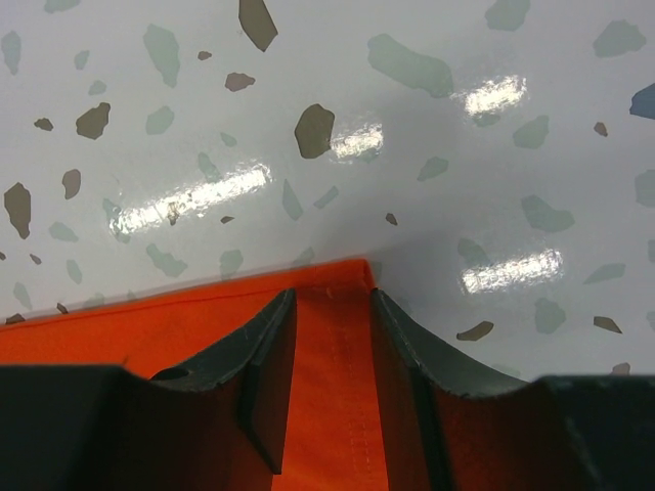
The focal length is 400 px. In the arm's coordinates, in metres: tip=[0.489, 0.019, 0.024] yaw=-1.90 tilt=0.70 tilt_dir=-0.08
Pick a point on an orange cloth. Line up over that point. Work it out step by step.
Orange cloth: at (333, 450)
Going straight down, the gripper lands at: (336, 293)
Error right in the image ≈ -0.002 m
Error up in the image ≈ -0.074 m
Image right, in the arm's axes = (cos(yaw), sin(yaw)) = (cos(-1.90), sin(-1.90)) = (-0.323, -0.946)
Image up, in the arm's axes = (-sin(yaw), cos(yaw)) = (0.946, -0.323)
Move = error right * image right + error up * image up = -0.002 * (-0.323, -0.946) + (-0.074) * (0.946, -0.323) = (-0.069, 0.026) m
New position = tip + move = (0.489, 0.019) + (-0.069, 0.026) = (0.420, 0.045) m
Distance to move = sqrt((-0.069)^2 + 0.026^2) = 0.074 m
Lined up before the move (within 0.02 m)? 0.074 >= 0.02, so no
